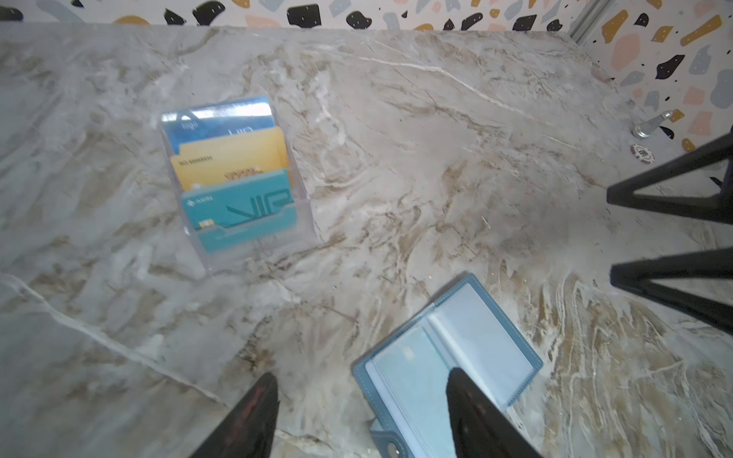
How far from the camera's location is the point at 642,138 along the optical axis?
1.528ft

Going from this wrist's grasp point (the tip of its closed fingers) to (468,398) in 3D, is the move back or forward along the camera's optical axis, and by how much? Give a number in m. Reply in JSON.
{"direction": "back", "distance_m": 0.018}

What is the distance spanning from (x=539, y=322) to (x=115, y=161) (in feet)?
1.55

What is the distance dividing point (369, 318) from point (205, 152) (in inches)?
7.87

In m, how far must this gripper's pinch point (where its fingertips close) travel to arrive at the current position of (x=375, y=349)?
0.14

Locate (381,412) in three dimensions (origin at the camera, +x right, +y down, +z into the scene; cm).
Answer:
(1.6, 13.3, 20.9)

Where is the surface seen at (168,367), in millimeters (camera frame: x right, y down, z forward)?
(-151, 95, 202)

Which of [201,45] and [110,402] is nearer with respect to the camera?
[110,402]

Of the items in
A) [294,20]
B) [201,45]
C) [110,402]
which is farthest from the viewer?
[294,20]

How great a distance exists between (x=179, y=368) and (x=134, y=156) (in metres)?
0.21

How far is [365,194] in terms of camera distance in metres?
0.31

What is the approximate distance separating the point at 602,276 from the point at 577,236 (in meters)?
0.05

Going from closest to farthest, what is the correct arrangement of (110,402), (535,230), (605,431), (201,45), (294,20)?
1. (110,402)
2. (605,431)
3. (535,230)
4. (201,45)
5. (294,20)

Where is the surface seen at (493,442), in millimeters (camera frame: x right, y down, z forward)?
(32, 47, 63)

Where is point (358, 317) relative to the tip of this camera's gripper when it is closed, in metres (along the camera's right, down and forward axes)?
(-0.004, 0.020, 0.149)

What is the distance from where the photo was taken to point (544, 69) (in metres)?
0.52

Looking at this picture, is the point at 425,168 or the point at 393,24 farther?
the point at 393,24

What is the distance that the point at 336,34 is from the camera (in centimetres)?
44.0

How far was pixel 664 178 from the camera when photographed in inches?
7.33

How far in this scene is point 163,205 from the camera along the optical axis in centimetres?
25.6

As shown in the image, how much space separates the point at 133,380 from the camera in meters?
0.20

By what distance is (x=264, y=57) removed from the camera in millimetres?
379

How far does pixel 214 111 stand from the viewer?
0.23m

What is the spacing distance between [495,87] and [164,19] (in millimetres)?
539

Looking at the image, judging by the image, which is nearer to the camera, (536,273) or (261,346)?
(261,346)

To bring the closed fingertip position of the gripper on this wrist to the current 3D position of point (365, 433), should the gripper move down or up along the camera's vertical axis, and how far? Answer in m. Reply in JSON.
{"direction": "down", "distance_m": 0.096}

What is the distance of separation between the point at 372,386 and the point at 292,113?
0.32 meters
